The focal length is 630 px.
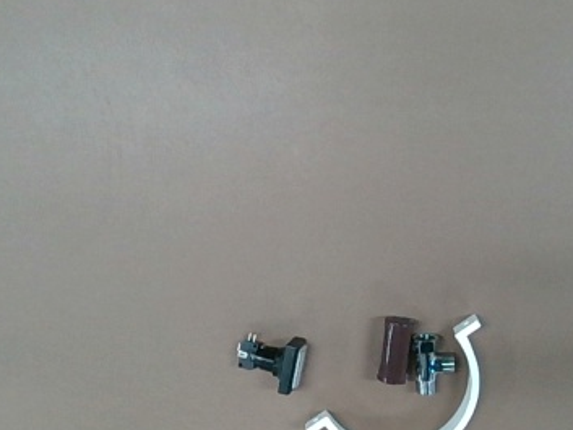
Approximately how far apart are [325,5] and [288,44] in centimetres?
4.8

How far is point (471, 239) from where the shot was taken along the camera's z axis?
1.928 feet

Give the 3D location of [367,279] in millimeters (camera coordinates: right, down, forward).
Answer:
(79, 63, 602)

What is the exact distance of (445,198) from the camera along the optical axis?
0.588 meters

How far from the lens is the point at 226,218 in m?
0.613

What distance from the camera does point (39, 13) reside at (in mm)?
618

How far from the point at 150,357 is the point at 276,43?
0.329 m

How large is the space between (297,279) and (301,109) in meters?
0.161

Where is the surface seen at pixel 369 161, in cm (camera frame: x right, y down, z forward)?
(7.8, -4.9, 59.3)

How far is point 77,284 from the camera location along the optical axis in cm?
63.6

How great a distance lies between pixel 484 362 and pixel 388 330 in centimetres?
10.4

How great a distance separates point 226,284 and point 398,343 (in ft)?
0.578

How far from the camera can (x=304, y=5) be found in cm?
58.9

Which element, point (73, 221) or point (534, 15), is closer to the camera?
point (534, 15)

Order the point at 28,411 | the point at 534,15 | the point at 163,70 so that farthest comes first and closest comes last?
the point at 28,411
the point at 163,70
the point at 534,15

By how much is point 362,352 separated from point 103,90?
0.353 m

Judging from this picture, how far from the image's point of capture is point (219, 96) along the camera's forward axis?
605 mm

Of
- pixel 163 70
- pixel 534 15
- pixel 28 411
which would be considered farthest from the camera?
pixel 28 411

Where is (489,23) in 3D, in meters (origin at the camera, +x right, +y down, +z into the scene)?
(0.182, -0.170, 0.571)

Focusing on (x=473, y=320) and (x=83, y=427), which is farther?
(x=83, y=427)

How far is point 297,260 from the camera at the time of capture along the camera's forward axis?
1.997 ft

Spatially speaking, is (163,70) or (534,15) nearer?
(534,15)

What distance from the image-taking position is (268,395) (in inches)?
24.50
